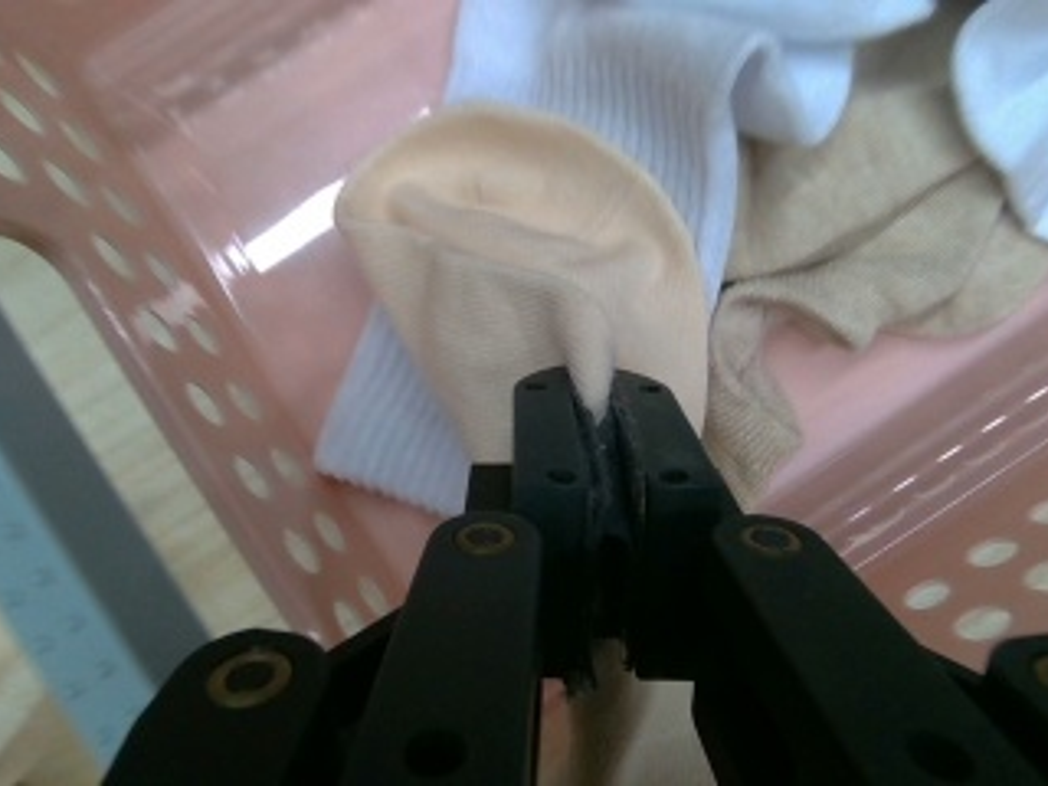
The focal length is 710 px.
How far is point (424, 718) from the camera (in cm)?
5.1
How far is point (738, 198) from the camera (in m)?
0.130
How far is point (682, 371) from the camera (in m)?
0.114
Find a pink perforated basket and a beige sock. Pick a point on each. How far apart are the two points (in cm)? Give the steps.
Pink perforated basket: pixel (135, 132), depth ≈ 15.6 cm
Beige sock: pixel (515, 234), depth ≈ 12.1 cm
Offset in the image plane ≈ 9.0 cm
Depth offset = 15.6 - 12.1 = 3.5 cm
Straight-line distance = sqrt(offset in the image plane^2 + depth offset^2) = sqrt(9.0^2 + 3.5^2) = 9.7 cm
